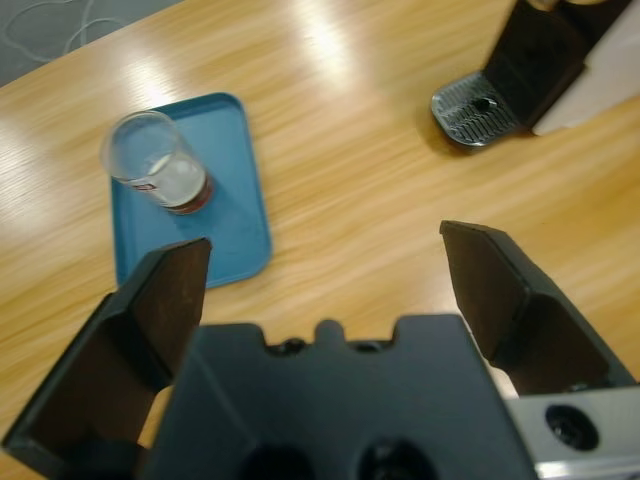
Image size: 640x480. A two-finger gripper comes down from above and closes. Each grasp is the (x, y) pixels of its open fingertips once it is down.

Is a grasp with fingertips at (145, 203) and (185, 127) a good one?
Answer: Yes

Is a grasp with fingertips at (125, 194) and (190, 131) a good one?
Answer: Yes

